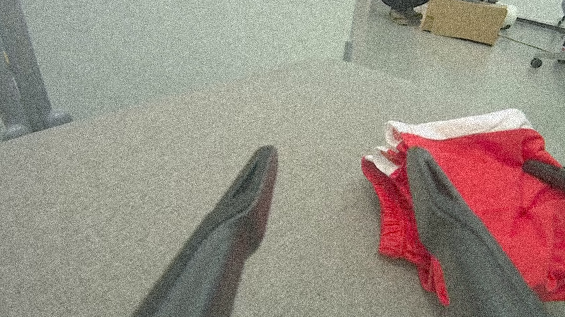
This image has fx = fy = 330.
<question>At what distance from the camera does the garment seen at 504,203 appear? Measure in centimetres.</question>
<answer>22.1 centimeters</answer>
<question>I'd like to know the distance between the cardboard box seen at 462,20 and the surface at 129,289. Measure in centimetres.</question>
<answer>286.9 centimeters</answer>
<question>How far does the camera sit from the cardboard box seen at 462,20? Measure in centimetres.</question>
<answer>234.3 centimeters</answer>
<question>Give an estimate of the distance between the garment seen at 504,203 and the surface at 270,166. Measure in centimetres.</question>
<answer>20.8 centimeters</answer>
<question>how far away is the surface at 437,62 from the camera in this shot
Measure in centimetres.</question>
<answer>192.5 centimeters</answer>
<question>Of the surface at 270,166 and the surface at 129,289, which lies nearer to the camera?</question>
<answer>the surface at 270,166</answer>
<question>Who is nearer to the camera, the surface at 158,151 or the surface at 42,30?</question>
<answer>the surface at 158,151</answer>
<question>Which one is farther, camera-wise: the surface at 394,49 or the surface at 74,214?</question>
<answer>the surface at 394,49</answer>
